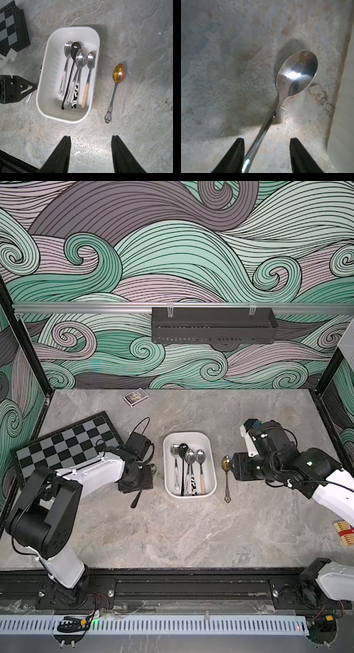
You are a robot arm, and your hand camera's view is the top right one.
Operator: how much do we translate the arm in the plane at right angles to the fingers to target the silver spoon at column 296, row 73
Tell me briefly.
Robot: Just 29 millimetres right and 57 millimetres up.
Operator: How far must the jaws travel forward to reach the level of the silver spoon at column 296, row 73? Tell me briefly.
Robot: 28 millimetres.
